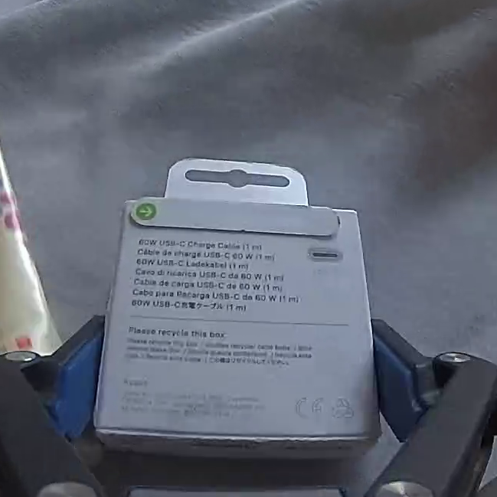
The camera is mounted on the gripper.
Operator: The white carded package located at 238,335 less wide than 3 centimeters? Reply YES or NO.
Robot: NO.
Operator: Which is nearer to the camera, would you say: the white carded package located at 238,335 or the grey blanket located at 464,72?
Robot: The white carded package.
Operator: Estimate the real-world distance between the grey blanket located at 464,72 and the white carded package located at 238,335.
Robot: Roughly 16.3 centimeters.
